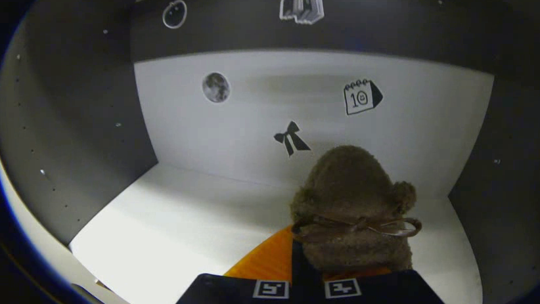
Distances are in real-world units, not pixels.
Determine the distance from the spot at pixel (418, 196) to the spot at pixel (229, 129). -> approx. 282 mm
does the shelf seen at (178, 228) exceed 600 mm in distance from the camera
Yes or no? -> no
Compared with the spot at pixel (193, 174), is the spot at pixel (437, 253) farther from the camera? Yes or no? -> no
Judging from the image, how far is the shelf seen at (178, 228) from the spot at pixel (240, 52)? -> approx. 248 mm
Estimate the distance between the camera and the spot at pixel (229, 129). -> approx. 267 mm
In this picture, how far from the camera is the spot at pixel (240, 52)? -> approx. 206 mm
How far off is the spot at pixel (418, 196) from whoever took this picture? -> approx. 239 mm
